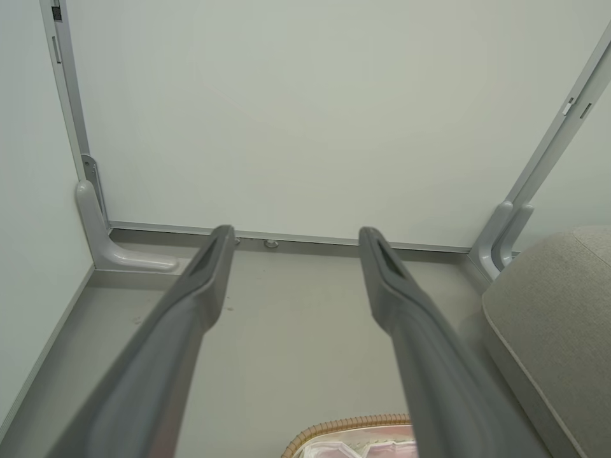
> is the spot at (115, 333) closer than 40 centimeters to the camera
no
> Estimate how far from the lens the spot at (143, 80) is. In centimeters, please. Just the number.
51.4
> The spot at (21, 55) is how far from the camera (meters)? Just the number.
0.314
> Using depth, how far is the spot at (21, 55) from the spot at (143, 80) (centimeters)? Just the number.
21.4
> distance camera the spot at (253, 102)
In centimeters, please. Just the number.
56.7
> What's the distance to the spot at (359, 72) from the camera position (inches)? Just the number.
22.2
